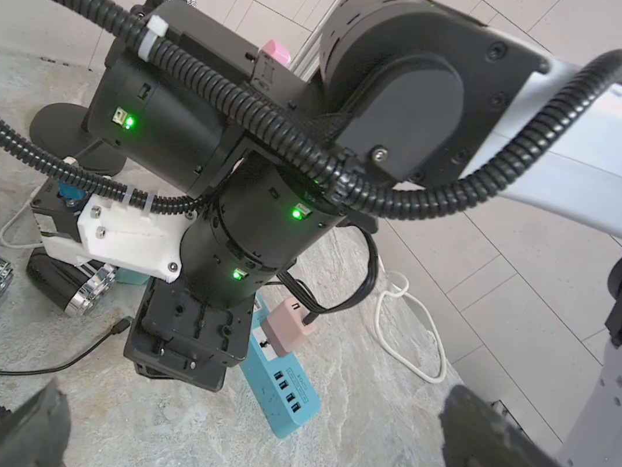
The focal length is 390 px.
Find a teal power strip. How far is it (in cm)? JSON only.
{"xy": [281, 387], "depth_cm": 40.5}
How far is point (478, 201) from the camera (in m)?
0.141
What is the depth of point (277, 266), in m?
0.218
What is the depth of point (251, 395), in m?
0.404
